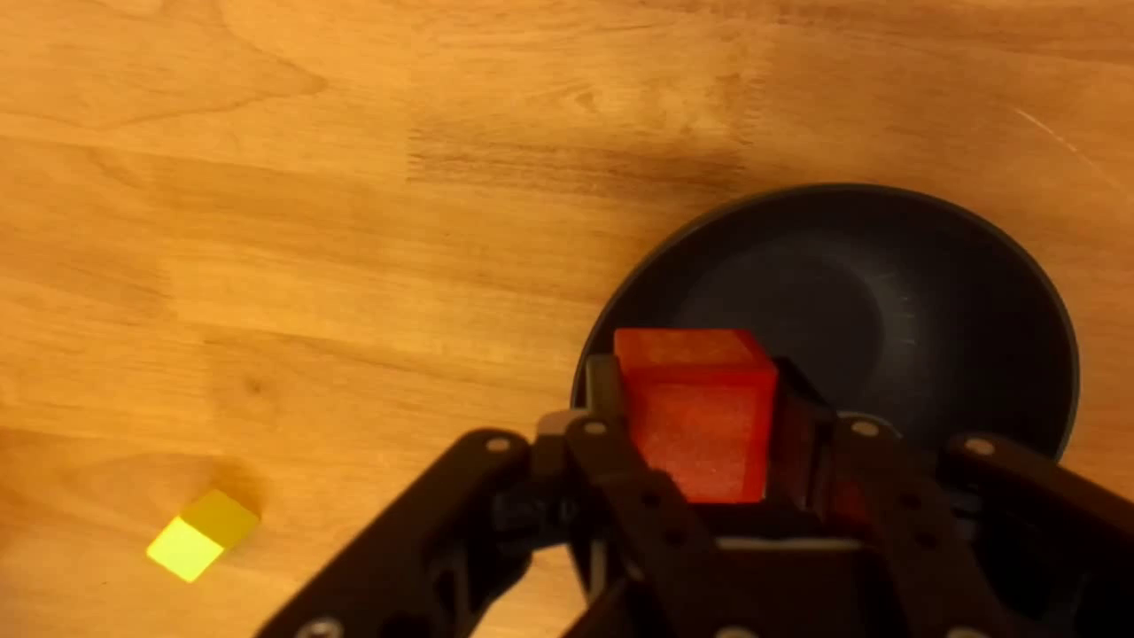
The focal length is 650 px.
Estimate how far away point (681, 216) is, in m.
0.269
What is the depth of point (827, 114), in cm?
24.8
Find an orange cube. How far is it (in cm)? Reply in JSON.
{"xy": [696, 442], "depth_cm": 15.4}
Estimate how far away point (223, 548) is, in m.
0.330
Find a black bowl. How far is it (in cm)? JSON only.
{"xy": [975, 292], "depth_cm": 23.0}
